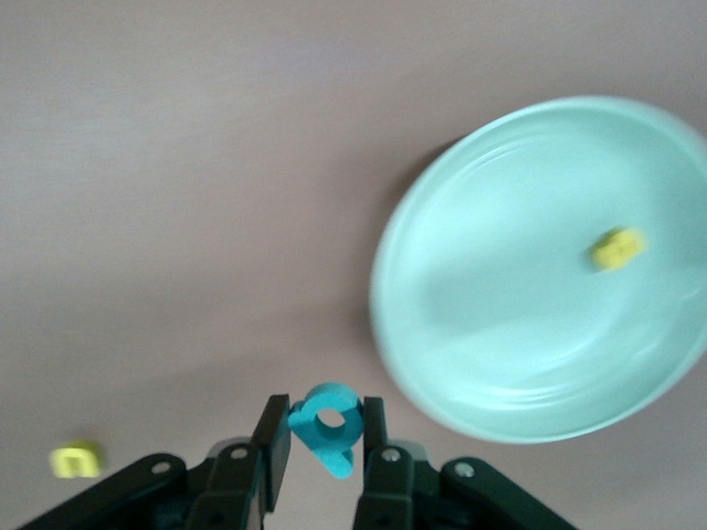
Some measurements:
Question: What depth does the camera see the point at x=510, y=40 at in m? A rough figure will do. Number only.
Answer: 0.22

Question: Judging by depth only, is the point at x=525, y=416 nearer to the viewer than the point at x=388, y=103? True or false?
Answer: False

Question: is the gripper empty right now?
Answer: No, it's holding something

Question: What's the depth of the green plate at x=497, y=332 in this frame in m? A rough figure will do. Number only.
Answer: 0.26

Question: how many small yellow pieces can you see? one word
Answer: Two

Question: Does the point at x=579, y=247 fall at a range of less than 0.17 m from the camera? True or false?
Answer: False

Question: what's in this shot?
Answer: A black gripper holds a teal-blue piece with a round hole over a pale surface, near a mint plate with a small yellow piece in it and another yellow piece off to the left.

